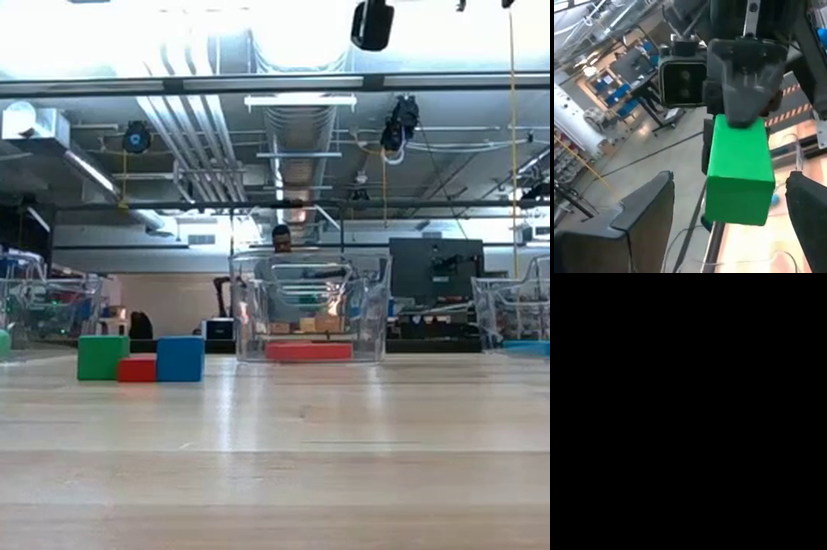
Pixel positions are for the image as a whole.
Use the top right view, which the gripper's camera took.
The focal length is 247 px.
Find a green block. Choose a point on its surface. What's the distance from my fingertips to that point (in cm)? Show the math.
Where the fingertips would meet: at (731, 181), depth ~ 11.0 cm
Green block: at (738, 172), depth ~ 10.7 cm
Forward = object depth - fingertip depth = 10.7 - 11.0 = -0.3 cm
Right of the fingertips ~ 0.3 cm
Down from the fingertips ~ -0.4 cm
Straight-line distance = sqrt(forward**2 + right**2 + down**2) = sqrt((-0.3)**2 + 0.3**2 + (-0.4)**2) = 0.6 cm
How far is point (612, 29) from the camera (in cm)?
509.6
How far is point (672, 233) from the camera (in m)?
2.219
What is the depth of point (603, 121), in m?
5.329
